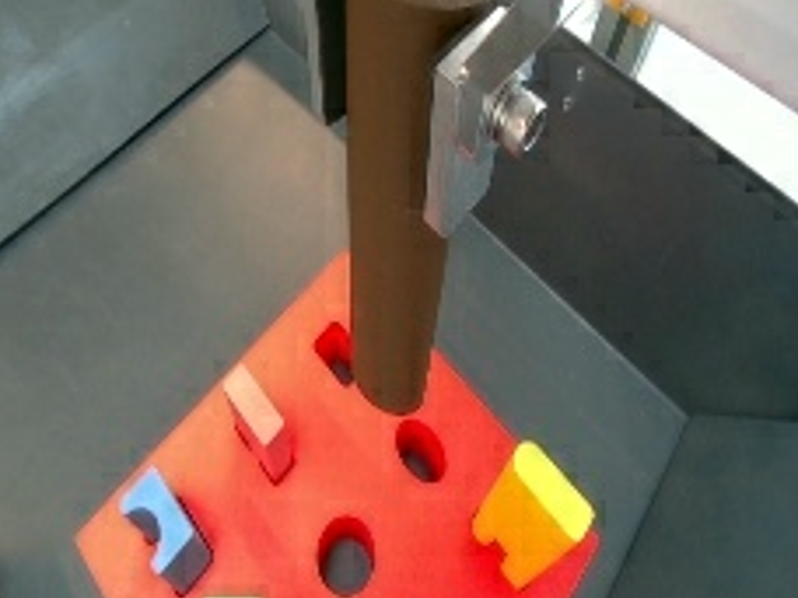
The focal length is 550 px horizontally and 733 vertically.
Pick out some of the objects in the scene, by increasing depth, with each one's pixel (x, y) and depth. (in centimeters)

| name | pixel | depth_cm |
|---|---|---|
| yellow block | [533, 512] | 25.9 |
| blue arch block | [152, 508] | 29.0 |
| red rectangular block | [260, 424] | 31.0 |

